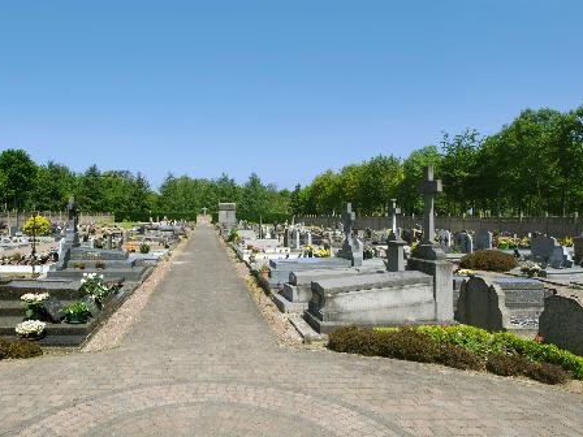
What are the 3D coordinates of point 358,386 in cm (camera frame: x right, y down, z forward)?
(102, 264, 839)

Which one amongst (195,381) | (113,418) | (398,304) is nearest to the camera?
(113,418)

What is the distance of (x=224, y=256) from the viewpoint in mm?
33838

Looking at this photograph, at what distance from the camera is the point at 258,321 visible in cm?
1365

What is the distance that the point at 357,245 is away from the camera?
2471 centimetres

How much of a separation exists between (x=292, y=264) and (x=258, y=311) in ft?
21.5

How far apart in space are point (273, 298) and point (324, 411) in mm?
9488

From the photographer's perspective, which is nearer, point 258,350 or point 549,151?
point 258,350

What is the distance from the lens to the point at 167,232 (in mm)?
54901

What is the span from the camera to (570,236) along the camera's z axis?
45.1 m

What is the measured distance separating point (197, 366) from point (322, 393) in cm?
240

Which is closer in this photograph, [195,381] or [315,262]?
[195,381]

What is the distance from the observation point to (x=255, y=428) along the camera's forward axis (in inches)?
255

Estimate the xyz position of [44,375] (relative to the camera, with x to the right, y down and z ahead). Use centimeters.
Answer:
(-415, 266, 829)

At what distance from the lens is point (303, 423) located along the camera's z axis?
6776 millimetres

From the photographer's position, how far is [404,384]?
8654mm

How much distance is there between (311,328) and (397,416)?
576 cm

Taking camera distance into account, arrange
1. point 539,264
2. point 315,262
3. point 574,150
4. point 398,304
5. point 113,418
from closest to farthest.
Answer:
point 113,418 < point 398,304 < point 315,262 < point 539,264 < point 574,150

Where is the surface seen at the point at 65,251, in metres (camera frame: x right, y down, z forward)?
(-10.26, 1.52, 22.47)

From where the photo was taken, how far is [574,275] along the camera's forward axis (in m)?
24.2

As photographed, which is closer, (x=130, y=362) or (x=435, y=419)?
(x=435, y=419)

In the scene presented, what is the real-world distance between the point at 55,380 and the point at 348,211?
20342mm

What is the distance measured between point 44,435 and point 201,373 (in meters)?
3.09
